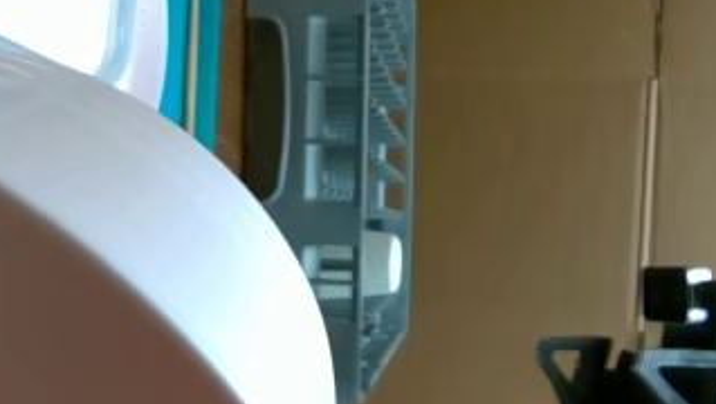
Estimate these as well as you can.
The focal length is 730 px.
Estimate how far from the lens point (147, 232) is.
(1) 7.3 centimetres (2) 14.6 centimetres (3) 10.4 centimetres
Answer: 1
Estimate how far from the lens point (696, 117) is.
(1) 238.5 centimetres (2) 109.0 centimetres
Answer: 2
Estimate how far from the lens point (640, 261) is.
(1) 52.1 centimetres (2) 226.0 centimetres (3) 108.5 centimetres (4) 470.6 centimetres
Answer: 3
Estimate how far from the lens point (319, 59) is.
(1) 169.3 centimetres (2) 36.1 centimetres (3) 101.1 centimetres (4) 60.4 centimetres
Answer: 4
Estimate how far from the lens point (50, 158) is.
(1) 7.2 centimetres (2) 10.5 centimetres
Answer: 1
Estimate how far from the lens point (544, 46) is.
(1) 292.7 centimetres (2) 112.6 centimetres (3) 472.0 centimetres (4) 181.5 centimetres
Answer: 2
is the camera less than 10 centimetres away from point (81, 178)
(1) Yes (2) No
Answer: 1
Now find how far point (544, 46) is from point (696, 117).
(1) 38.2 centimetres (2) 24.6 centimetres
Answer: 2
